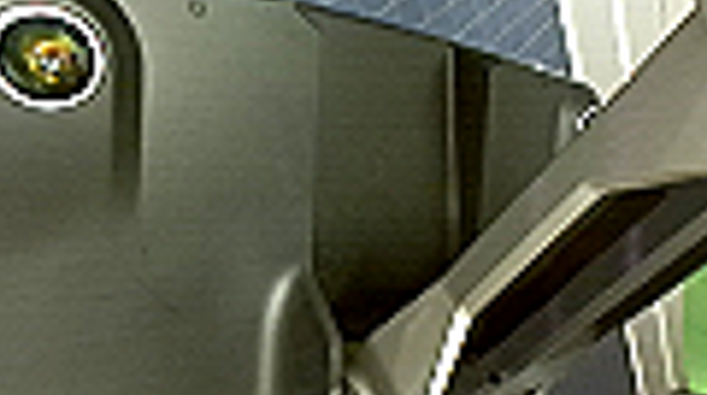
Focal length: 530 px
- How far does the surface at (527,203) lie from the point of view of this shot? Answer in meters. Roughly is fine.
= 0.29
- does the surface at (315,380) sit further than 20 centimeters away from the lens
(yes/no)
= Yes
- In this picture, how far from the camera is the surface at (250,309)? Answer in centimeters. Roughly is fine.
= 37
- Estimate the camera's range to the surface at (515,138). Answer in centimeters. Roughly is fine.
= 55
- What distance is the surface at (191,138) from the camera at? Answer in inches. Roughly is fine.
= 13
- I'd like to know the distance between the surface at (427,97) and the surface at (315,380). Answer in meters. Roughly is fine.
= 0.28
